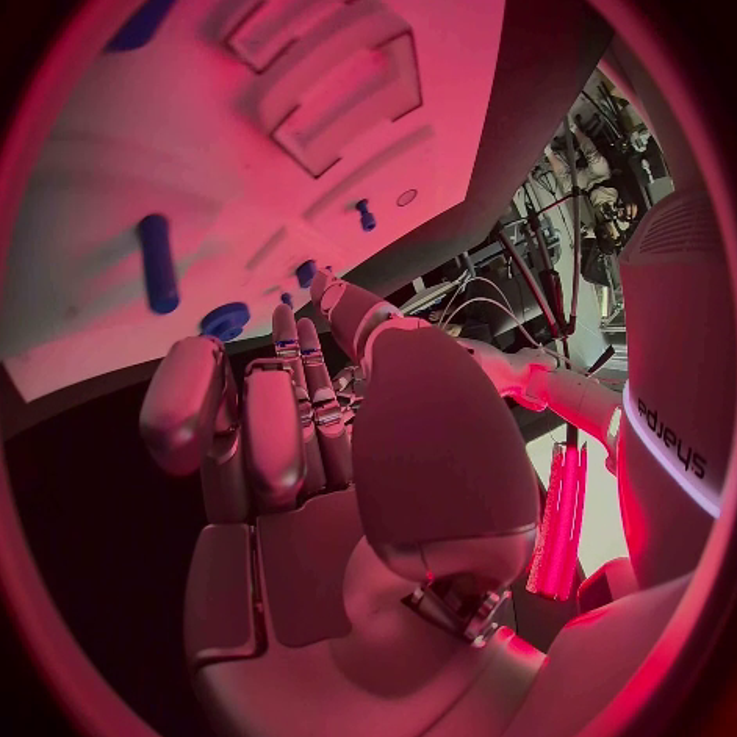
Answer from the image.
Input: Looking at this photo, what's the depth of the spot at column 229, row 230? Round it.
Output: 5 inches.
Input: Can you see whether the spot at column 197, row 291 or the spot at column 451, row 240 is farther from the camera?
Output: It's the spot at column 451, row 240.
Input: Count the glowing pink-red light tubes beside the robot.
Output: One
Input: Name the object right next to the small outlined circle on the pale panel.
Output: A small blue peg is next to the outlined circle.
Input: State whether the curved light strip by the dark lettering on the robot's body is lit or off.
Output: Lit
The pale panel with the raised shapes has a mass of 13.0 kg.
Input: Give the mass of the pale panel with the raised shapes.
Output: The pale panel has a mass of 13.0 kg.
Input: Looking at this photo, is the small blue peg located at column 226, row 319 or the spot at column 284, row 235 farther from where the picture was taken?
Output: The small blue peg located at column 226, row 319 is deeper.
Input: whats closer to the camera the spot at column 365, row 244 or the spot at column 404, row 174
Output: Closer: the spot at column 404, row 174
